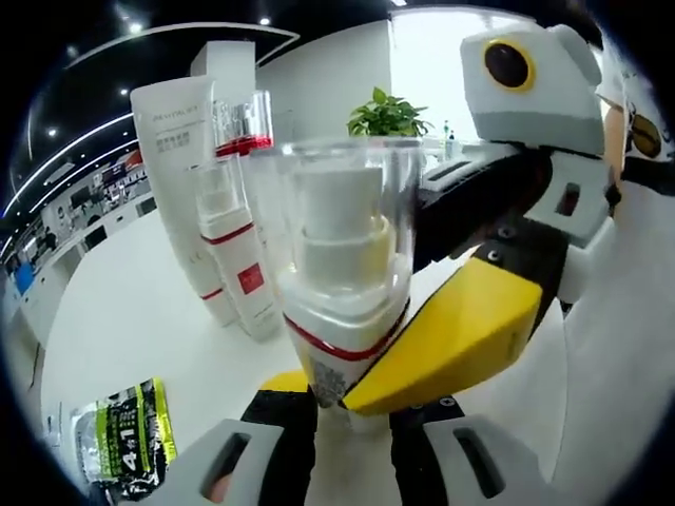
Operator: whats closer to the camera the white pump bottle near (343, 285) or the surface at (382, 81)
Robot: The white pump bottle near (343, 285).
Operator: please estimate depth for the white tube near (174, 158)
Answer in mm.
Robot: About 89 mm.
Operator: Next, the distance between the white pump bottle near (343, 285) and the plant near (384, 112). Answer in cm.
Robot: About 105.6 cm.
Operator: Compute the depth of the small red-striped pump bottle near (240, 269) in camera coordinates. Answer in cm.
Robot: About 11.2 cm.
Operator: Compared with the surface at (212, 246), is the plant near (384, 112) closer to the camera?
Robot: No.
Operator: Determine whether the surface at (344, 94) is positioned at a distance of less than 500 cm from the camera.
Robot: Yes.
